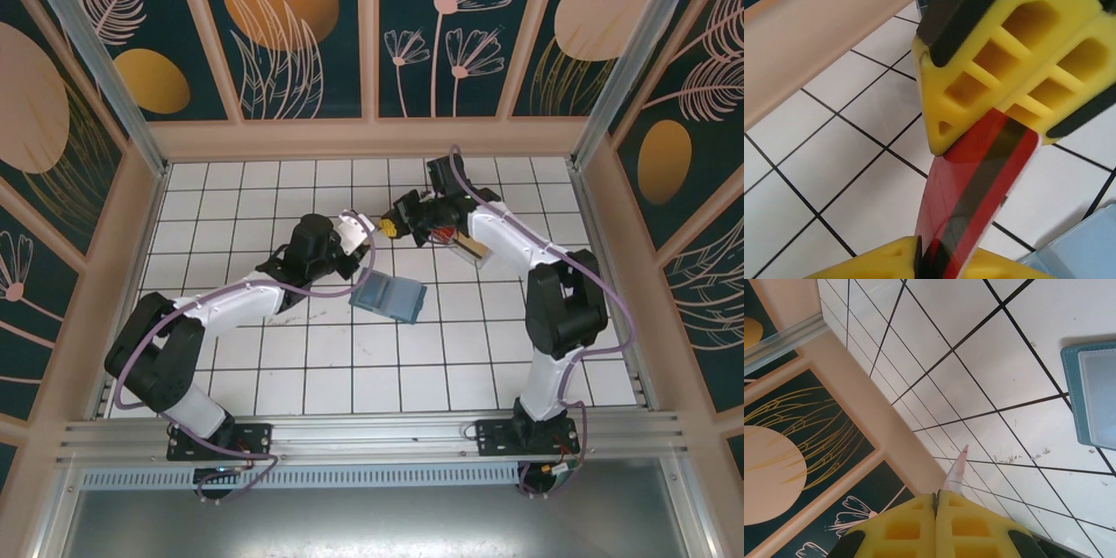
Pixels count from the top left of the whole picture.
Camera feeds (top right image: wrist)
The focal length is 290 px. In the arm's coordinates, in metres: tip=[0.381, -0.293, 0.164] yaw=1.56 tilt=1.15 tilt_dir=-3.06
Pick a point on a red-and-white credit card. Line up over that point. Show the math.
Red-and-white credit card: pixel (976, 181)
Spot straight below the gripper: (931, 252)
Gap right in the picture: about 0.018 m
Gap up in the picture: about 0.002 m
Picture right, in the arm's axes = (cos(yaw), sin(yaw)) = (cos(1.56), sin(1.56)) = (0.011, 1.000)
Picture up, in the arm's axes = (-sin(yaw), cos(yaw)) = (-1.000, 0.011)
Move = gap right * picture right + gap up * picture up = 0.018 * (0.011, 1.000) + 0.002 * (-1.000, 0.011) = (-0.002, 0.018) m
New position = tip + move = (0.381, -0.293) + (-0.002, 0.018) = (0.379, -0.275) m
Distance to move = sqrt((-0.002)^2 + 0.018^2) = 0.018 m
Lined up before moving (within 0.02 m)? 0.018 < 0.02, so yes
